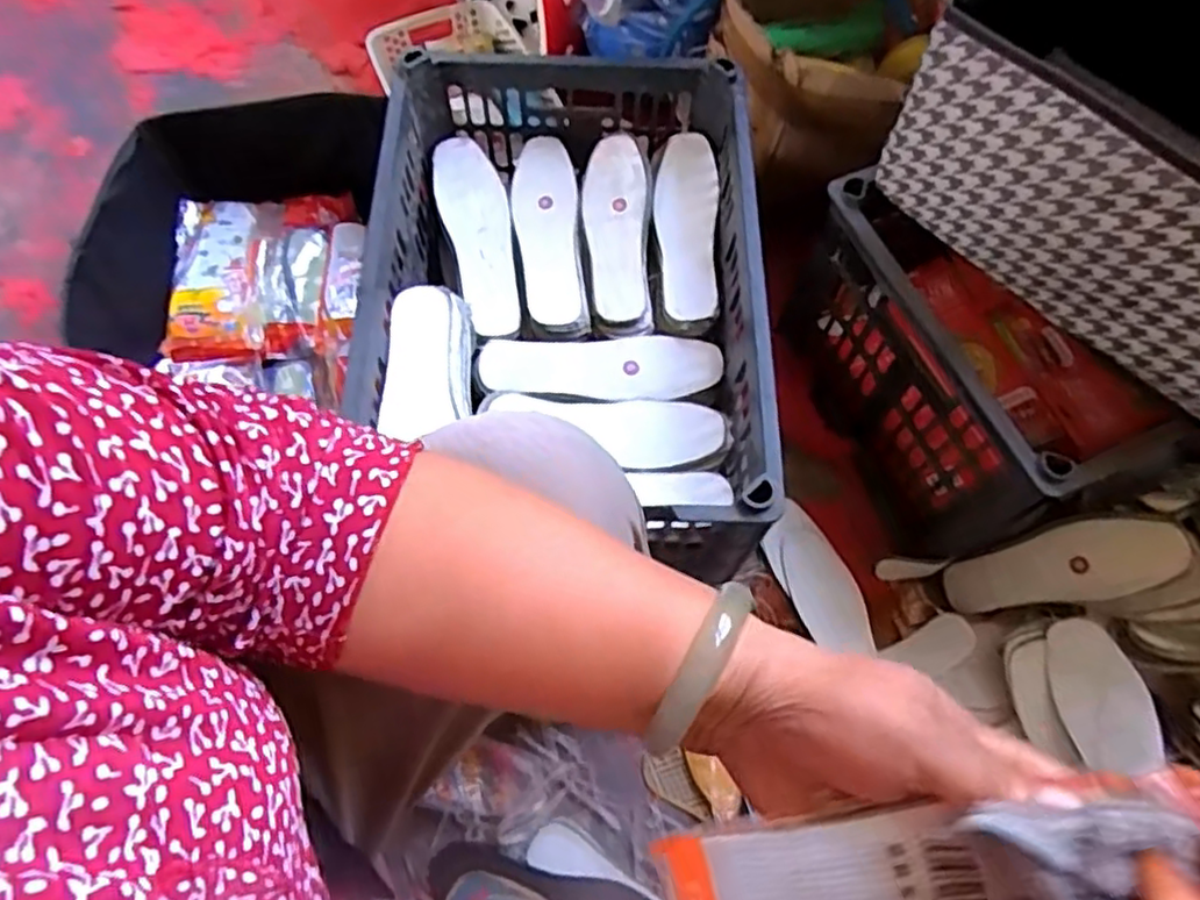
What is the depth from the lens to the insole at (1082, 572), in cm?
70.2
